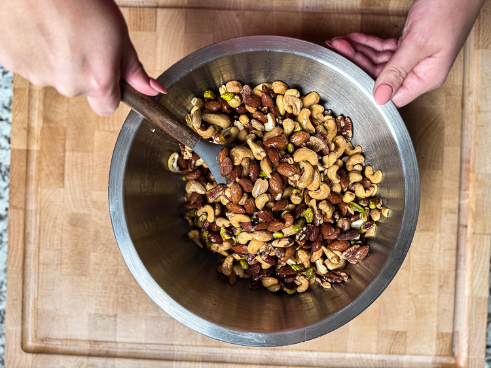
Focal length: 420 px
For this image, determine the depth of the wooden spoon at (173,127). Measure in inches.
Approx. 16 in
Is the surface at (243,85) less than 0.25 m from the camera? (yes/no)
No
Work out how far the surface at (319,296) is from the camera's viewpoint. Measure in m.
Approx. 0.45 m
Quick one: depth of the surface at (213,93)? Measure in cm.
Approx. 46 cm
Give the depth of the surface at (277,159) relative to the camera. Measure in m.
Approx. 0.43 m
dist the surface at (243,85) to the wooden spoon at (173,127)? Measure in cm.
Approx. 11 cm
